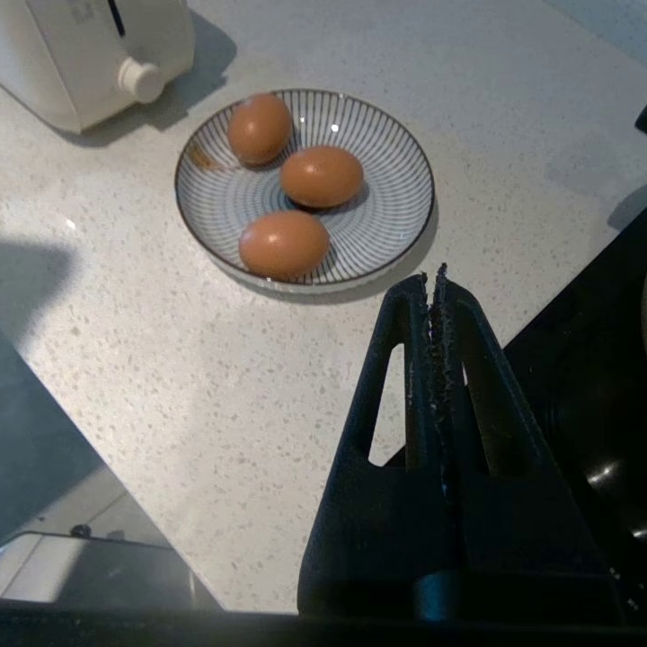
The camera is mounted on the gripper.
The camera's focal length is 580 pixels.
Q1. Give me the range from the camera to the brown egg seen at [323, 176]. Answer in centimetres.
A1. 39.3 centimetres

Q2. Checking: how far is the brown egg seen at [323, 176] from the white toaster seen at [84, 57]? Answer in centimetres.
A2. 17.6 centimetres

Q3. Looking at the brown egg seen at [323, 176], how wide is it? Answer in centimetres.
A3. 5.7 centimetres

